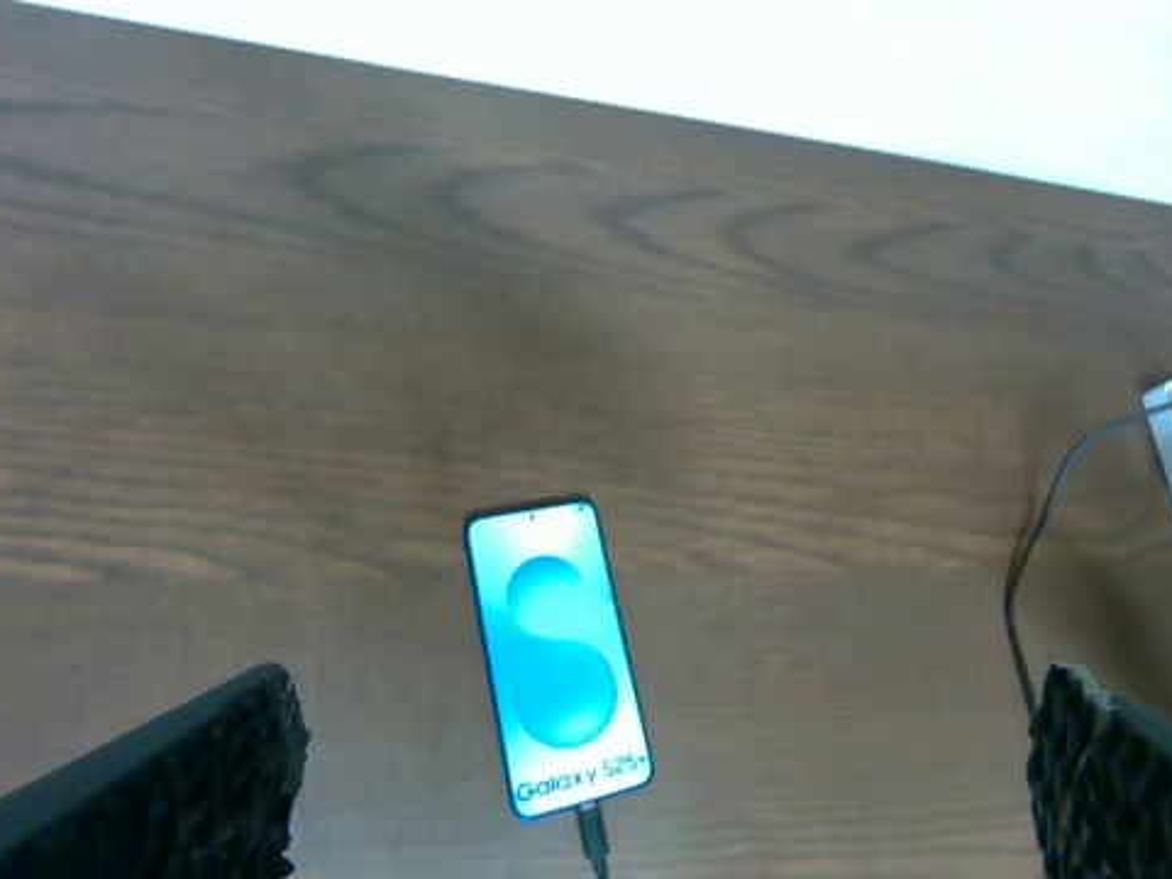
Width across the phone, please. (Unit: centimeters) Roughly 7.3 cm.
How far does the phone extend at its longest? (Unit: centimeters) Roughly 16.0 cm.
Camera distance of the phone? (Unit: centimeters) Roughly 42.3 cm.
